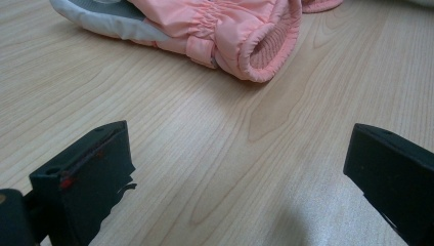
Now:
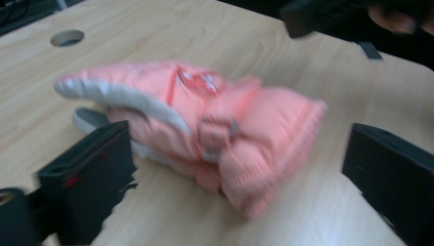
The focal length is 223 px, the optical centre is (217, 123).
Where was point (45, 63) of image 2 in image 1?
out of view
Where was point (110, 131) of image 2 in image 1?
on the gripper
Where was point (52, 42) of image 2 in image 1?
out of view
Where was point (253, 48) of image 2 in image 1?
out of view
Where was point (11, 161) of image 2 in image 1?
out of view
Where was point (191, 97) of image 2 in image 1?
out of view
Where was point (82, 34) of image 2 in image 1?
out of view
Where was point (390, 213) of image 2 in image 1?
on the gripper
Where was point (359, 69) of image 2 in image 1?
out of view
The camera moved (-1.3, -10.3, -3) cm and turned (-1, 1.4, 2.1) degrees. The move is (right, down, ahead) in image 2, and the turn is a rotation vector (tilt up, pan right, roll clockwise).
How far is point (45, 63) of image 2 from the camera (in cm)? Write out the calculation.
Same point in image 1: out of view, so can't triangulate
Depth ~ 31.3 cm
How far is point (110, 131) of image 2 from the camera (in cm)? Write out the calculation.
Same point in image 1: it moves with the camera, so can't triangulate
Depth ~ 7.2 cm
